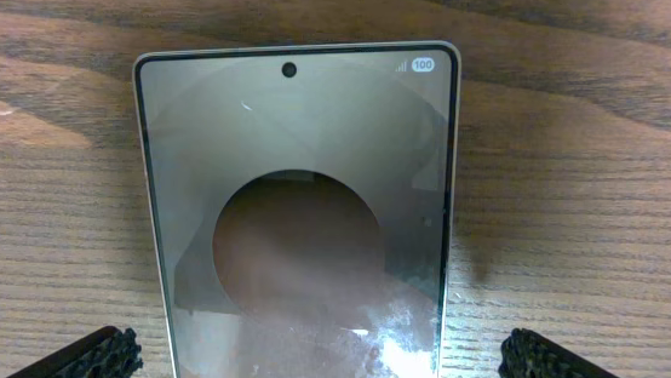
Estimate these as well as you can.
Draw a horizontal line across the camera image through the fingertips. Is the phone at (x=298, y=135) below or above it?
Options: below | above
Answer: above
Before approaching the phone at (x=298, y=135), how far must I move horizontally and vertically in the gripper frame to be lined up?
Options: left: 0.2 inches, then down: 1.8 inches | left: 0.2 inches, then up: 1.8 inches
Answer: left: 0.2 inches, then up: 1.8 inches
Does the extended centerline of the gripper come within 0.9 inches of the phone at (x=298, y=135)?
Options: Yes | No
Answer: No
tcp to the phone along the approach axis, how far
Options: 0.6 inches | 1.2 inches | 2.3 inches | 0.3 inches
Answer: 1.2 inches
